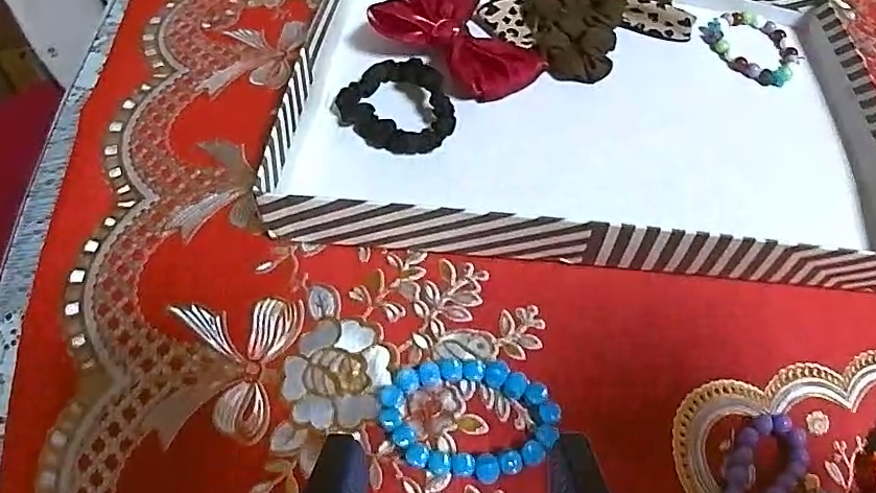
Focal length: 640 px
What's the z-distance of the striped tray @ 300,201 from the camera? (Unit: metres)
0.26 m
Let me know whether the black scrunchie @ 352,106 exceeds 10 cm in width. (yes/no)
no
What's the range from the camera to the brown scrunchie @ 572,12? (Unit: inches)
14 in
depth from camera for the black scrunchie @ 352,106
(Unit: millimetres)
326 mm
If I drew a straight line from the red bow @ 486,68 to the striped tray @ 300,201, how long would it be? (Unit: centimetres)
14 cm
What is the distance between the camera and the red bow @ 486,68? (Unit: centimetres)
34 cm
